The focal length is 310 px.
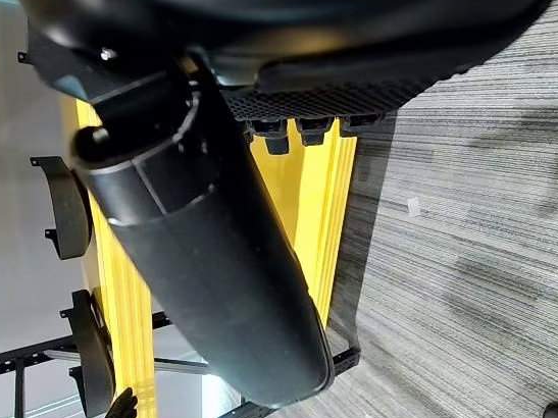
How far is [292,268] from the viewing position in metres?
0.072

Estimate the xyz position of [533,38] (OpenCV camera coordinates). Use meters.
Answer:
(0.424, -0.285, 0.522)

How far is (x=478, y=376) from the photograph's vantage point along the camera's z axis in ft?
1.961

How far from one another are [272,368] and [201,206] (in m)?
0.046

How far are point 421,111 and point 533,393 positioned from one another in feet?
1.924

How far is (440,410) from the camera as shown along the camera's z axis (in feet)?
2.171

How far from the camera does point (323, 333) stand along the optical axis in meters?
0.085

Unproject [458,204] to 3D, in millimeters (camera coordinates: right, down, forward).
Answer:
(367, -9, 624)

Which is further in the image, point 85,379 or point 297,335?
point 85,379

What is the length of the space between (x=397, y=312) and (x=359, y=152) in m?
0.422

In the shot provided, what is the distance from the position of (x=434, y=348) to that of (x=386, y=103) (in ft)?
2.494

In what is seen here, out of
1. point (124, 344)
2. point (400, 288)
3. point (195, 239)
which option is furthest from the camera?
point (400, 288)

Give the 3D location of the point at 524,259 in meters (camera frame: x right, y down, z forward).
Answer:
(0.439, 0.090, 0.537)

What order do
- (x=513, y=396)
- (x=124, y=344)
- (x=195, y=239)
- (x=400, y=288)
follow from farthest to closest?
1. (x=400, y=288)
2. (x=513, y=396)
3. (x=124, y=344)
4. (x=195, y=239)

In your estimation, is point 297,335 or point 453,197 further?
point 453,197

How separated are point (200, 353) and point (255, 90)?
61 millimetres

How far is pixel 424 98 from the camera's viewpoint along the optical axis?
678mm

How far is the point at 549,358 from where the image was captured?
19.97 inches

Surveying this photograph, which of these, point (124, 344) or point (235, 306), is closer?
point (235, 306)

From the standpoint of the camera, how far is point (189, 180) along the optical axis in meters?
0.052

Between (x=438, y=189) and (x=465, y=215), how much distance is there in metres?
0.079

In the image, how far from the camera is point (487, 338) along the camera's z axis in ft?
1.921

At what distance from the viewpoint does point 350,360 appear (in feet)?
2.731
